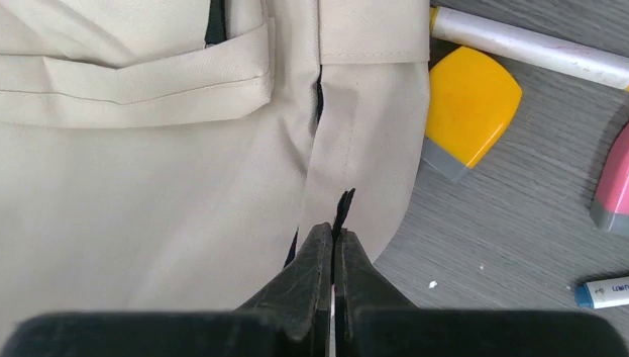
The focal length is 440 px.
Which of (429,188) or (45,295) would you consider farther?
(45,295)

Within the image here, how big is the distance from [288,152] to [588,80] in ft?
0.474

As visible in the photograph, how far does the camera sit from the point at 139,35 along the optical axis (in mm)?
223

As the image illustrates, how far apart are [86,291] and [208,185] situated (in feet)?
0.420

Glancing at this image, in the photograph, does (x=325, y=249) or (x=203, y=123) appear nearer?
(x=325, y=249)

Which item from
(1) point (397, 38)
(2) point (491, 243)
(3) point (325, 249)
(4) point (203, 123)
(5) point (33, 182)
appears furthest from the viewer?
(5) point (33, 182)

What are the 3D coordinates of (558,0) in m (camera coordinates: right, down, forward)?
(0.104, -0.076, 0.179)

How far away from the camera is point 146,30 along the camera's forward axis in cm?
22.1

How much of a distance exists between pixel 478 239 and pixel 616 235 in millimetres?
65

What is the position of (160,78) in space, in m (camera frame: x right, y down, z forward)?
(-0.078, -0.051, 0.228)

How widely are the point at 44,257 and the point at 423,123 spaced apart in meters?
0.270

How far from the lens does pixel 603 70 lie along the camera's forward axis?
0.173 metres

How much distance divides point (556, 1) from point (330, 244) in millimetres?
147

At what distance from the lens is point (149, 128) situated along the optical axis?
25.9 cm

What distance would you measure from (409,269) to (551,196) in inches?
3.33

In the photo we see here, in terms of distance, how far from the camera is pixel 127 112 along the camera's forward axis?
9.83 inches

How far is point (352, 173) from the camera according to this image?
0.195 m

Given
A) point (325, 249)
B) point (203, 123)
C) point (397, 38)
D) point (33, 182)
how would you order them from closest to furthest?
point (325, 249)
point (397, 38)
point (203, 123)
point (33, 182)

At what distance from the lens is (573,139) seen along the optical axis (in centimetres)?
19.5

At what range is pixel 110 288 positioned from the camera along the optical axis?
0.302 m

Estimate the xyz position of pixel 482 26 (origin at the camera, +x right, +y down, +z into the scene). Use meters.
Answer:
(0.072, -0.065, 0.184)

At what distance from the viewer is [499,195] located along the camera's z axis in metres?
0.214

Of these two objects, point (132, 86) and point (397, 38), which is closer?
point (397, 38)
